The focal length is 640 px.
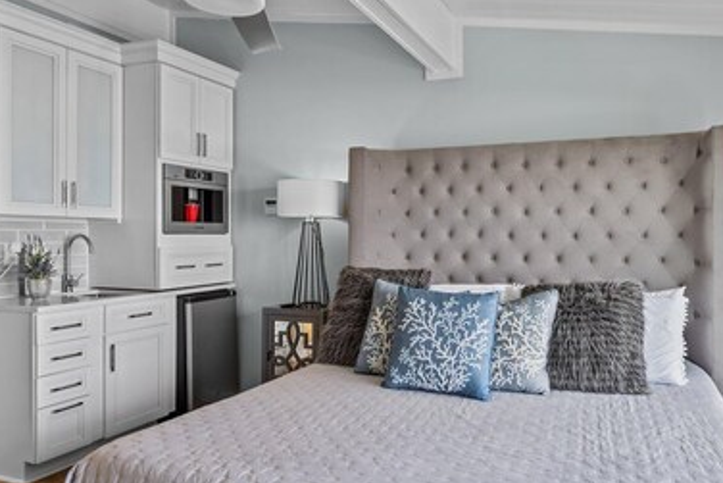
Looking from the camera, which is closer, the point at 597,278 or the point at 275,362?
the point at 597,278

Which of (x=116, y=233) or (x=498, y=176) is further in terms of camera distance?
(x=116, y=233)

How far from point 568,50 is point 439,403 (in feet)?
7.51

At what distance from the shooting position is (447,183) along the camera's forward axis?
12.0 feet

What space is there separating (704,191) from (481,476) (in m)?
2.13

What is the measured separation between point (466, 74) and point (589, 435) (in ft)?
8.24

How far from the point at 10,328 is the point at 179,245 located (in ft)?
3.50

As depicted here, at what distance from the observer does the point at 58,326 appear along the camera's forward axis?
11.3 ft

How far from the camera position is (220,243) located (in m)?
4.52

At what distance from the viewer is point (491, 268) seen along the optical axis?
3.50m

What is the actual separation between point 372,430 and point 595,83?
248cm

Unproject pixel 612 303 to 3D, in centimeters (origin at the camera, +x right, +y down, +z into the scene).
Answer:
(109, 27, 266)

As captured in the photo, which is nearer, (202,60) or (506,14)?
(506,14)

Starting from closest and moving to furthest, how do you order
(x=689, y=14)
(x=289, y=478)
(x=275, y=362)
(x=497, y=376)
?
(x=289, y=478), (x=497, y=376), (x=689, y=14), (x=275, y=362)

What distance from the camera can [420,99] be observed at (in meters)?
3.98

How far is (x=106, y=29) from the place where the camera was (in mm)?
4251

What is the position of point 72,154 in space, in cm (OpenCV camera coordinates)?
(-164, -50, 386)

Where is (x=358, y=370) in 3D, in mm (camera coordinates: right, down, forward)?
(-3, 582, 2901)

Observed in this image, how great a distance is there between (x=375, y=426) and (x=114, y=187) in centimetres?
270

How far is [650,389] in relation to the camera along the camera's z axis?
8.16 feet

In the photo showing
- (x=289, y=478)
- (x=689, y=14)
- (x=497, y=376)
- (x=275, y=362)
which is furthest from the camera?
(x=275, y=362)

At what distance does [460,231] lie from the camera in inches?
142

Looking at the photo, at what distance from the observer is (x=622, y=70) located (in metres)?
3.47
